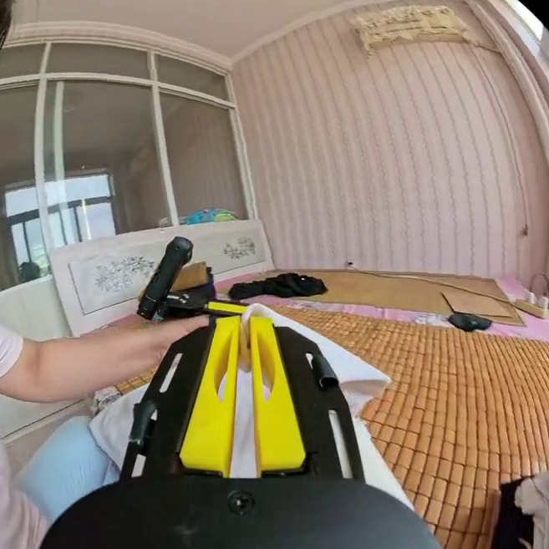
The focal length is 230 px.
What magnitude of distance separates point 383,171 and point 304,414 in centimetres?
183.0

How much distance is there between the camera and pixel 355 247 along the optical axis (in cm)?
178.3

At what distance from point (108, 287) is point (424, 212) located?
2.046m

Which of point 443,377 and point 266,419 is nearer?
point 266,419

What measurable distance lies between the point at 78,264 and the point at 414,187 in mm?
2123

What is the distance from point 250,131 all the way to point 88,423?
239.0 centimetres

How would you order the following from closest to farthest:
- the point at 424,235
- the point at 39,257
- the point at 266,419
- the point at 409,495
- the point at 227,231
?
the point at 266,419 → the point at 409,495 → the point at 39,257 → the point at 424,235 → the point at 227,231

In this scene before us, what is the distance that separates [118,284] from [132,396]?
942mm

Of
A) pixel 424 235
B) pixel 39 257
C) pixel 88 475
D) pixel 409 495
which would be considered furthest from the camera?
pixel 424 235

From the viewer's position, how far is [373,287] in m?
1.265

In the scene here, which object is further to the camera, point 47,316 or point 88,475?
point 47,316

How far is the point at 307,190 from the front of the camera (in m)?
1.893

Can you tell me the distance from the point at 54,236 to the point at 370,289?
5.836ft

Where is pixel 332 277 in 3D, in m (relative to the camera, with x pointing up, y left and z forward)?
(-0.010, -0.402, 1.599)

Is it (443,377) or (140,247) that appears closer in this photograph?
(443,377)

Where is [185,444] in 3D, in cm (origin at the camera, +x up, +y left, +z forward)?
(-4.7, 2.4, 5.0)

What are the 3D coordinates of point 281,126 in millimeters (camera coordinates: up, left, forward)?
(1283, -90, 1855)

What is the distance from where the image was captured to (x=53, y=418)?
82.1cm

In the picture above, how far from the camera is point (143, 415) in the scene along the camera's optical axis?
0.183 feet

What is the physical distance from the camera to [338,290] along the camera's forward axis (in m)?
1.264

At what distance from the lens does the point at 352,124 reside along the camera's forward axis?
5.087 ft

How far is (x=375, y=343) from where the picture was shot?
2.103 ft

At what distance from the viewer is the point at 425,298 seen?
38.55 inches
